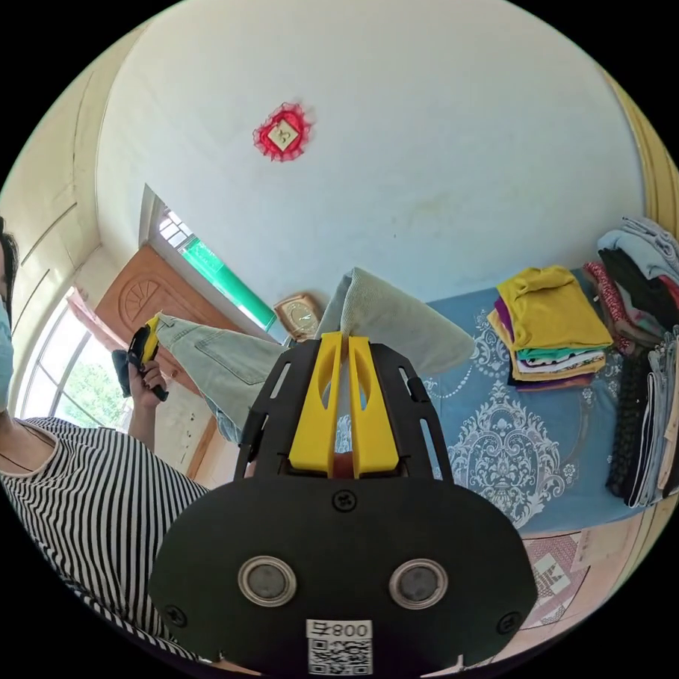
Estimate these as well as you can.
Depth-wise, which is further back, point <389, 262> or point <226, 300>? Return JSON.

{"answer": "point <226, 300>"}

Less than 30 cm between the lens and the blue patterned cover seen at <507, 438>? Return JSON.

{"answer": false}

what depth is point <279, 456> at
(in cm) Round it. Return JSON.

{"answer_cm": 6}

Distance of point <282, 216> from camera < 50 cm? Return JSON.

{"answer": false}

